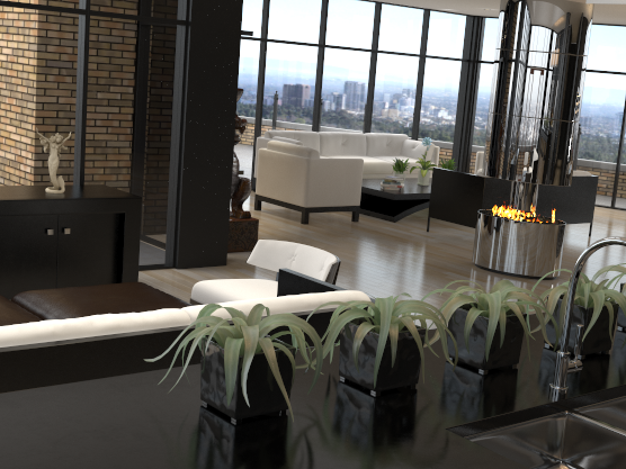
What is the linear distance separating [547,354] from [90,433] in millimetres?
1362

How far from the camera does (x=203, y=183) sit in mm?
8424

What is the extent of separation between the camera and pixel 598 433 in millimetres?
2336

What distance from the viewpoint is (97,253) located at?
7.28 metres

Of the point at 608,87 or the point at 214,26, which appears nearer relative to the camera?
the point at 214,26

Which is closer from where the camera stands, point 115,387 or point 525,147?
point 115,387

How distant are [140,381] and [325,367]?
0.48 metres

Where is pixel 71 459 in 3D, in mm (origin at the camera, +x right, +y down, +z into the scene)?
(-444, 415, 1853)

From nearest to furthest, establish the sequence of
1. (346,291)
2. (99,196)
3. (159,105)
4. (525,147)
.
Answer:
(346,291) → (99,196) → (159,105) → (525,147)

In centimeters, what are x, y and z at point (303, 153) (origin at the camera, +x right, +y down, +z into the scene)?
(-10, -91, 1126)

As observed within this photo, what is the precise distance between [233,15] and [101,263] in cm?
242

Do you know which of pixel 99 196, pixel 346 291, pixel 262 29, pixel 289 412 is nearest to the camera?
pixel 289 412

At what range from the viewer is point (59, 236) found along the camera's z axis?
7.08 metres

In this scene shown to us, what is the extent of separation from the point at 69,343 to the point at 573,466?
1.97m

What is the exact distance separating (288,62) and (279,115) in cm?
73

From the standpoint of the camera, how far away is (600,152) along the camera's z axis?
15.0m

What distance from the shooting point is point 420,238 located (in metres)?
10.9

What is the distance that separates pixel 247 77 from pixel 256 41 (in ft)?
1.61

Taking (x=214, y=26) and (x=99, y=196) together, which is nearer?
(x=99, y=196)

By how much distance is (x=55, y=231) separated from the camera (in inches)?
278

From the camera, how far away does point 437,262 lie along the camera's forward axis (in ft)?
31.5

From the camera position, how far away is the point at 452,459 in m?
1.97

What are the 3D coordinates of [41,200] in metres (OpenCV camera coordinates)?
(-1.84, -0.23, 6.86)
